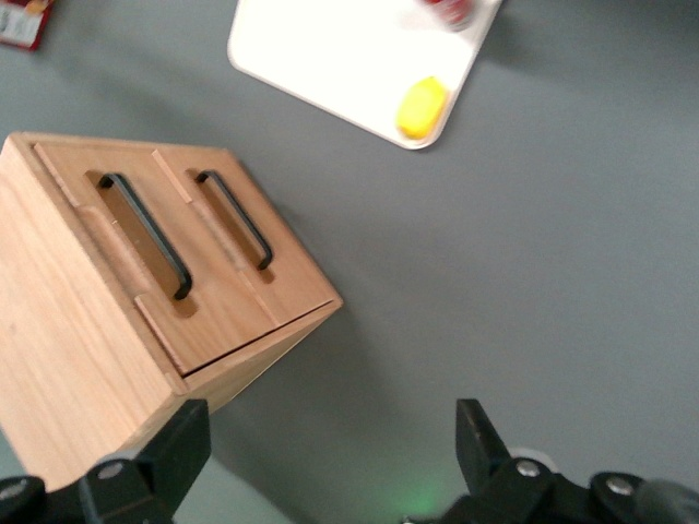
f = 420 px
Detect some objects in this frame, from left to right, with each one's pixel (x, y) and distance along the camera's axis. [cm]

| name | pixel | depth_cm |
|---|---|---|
| wooden drawer cabinet | [138, 281] | 43.1 |
| white tray | [354, 60] | 60.4 |
| yellow block | [423, 105] | 53.4 |

